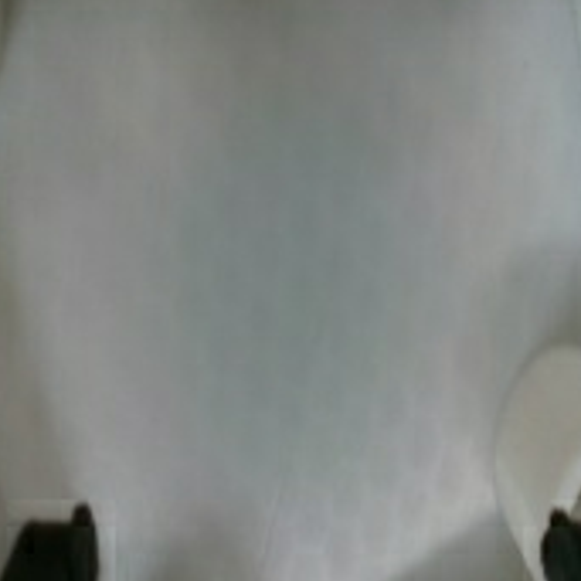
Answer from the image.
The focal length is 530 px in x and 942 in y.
Less than 63 mm between the lens and the surface at <42, 487>?
(A) No (B) Yes
=> (A)
Check: the surface at <259, 460> nearer than 80 mm to camera?
(A) Yes (B) No
=> (B)
The surface at <137, 450> — depth?
(A) 134 mm (B) 226 mm
=> (A)
